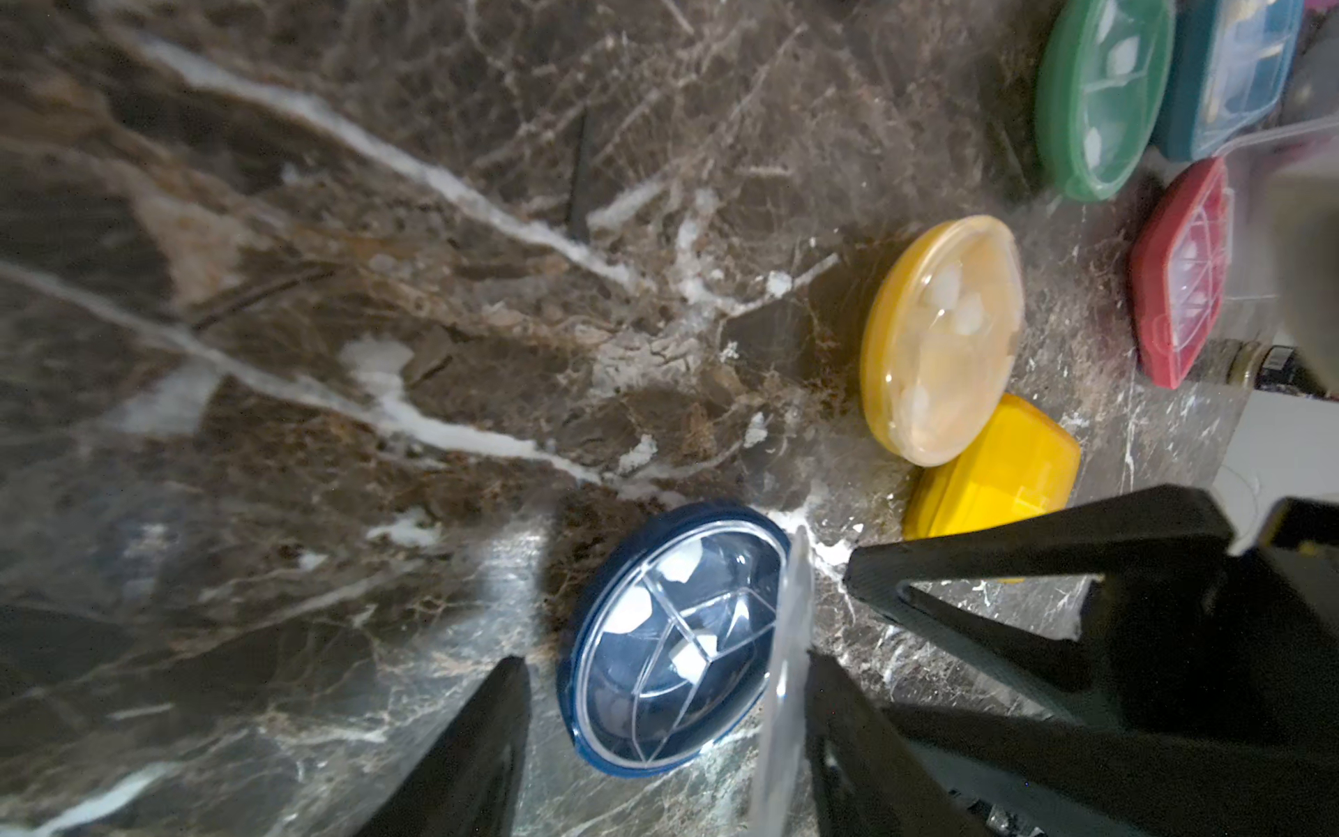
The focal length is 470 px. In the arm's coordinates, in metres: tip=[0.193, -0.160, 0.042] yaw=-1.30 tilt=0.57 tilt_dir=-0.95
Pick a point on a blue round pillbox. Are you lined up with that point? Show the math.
Blue round pillbox: at (674, 638)
Where the gripper would land: (619, 623)
Gap right in the image ≈ 0.020 m
Gap up in the image ≈ -0.018 m
Image right, in the arm's axes = (cos(yaw), sin(yaw)) = (cos(-1.30), sin(-1.30)) = (0.267, -0.964)
Image up, in the arm's axes = (-sin(yaw), cos(yaw)) = (0.964, 0.267)
Move = gap right × image right + gap up × image up = 0.020 × (0.267, -0.964) + (-0.018) × (0.964, 0.267) = (-0.012, -0.024) m
New position = tip + move = (0.193, -0.160) + (-0.012, -0.024) = (0.181, -0.184) m
Length of the move = √((-0.012)² + (-0.024)²) = 0.027 m
Lined up (within 0.02 m)? 0.027 ≥ 0.02, so no
